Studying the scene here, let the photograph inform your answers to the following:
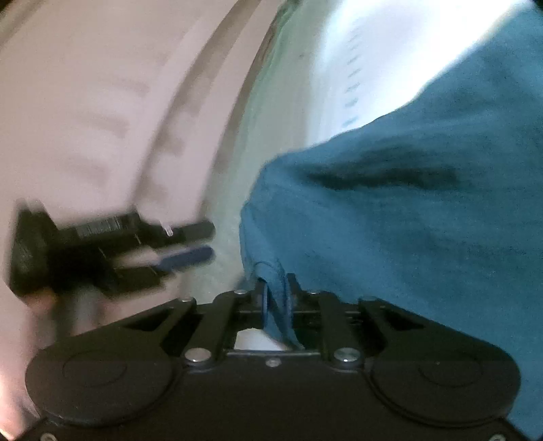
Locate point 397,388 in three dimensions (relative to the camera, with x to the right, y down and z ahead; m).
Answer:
(0.026, 0.035, 0.042)

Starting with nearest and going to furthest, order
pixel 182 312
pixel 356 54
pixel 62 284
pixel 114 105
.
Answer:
pixel 182 312 < pixel 62 284 < pixel 356 54 < pixel 114 105

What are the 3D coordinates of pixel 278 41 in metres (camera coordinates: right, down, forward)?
(0.005, -0.591, 0.652)

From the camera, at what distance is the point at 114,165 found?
494 mm

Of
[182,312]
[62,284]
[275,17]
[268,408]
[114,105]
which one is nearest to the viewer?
[268,408]

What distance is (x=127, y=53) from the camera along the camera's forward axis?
493mm

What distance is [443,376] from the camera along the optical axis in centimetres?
4.2

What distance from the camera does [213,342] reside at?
6.2 cm

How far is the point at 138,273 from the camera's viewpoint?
0.224 m

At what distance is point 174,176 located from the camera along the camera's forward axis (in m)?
0.561

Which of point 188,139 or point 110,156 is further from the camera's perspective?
point 188,139

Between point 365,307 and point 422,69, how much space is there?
181 mm

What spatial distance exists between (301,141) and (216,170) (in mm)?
375

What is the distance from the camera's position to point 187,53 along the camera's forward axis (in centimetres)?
55.0

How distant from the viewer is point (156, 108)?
526 mm

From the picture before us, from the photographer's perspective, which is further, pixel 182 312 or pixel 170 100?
pixel 170 100

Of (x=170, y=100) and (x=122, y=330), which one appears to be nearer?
(x=122, y=330)

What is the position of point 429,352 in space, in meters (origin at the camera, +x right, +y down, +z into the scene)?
(0.039, 0.032, 0.052)

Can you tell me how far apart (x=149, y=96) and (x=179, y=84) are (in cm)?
8.3

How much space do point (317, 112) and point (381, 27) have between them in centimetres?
13.6

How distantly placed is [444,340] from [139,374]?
0.260 ft

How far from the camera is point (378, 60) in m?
0.197

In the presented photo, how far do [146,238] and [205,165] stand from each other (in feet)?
1.470
